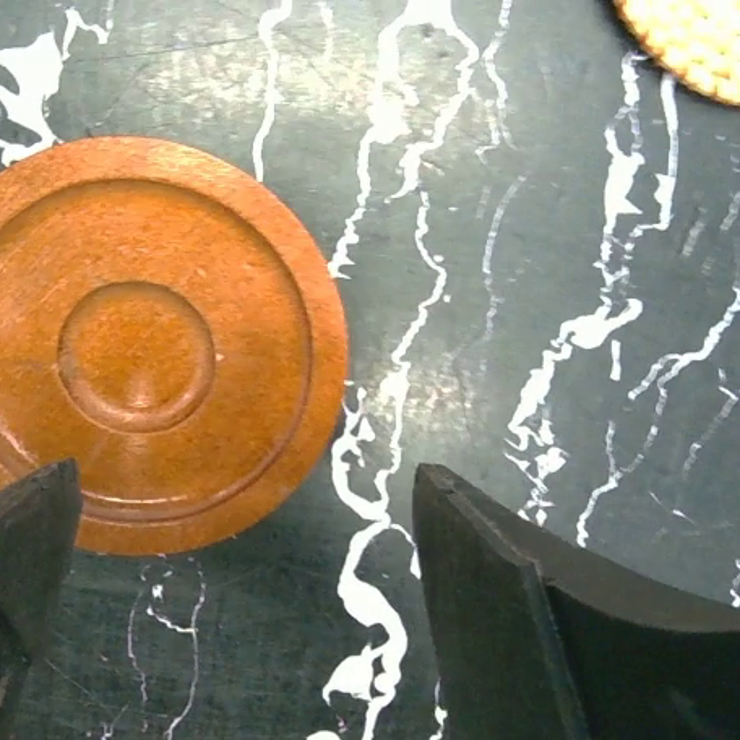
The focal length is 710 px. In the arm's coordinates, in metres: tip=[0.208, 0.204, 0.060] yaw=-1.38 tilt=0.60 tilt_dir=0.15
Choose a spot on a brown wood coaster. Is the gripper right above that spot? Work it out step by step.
Brown wood coaster: pixel (130, 336)
Spot straight below the gripper: (241, 421)
Gap right in the picture: about -0.028 m
Gap up in the picture: about 0.023 m
Picture right, in the arm's axes = (cos(yaw), sin(yaw)) = (cos(-1.38), sin(-1.38)) = (0.190, -0.982)
Picture up, in the arm's axes = (-sin(yaw), cos(yaw)) = (0.982, 0.190)
Move = gap right * picture right + gap up * picture up = -0.028 * (0.190, -0.982) + 0.023 * (0.982, 0.190) = (0.017, 0.032) m
Target = tip + move = (0.208, 0.204) + (0.017, 0.032) = (0.225, 0.236) m
Distance to move = sqrt(0.017^2 + 0.032^2) = 0.036 m
Lined up (within 0.02 m)? 0.036 >= 0.02, so no
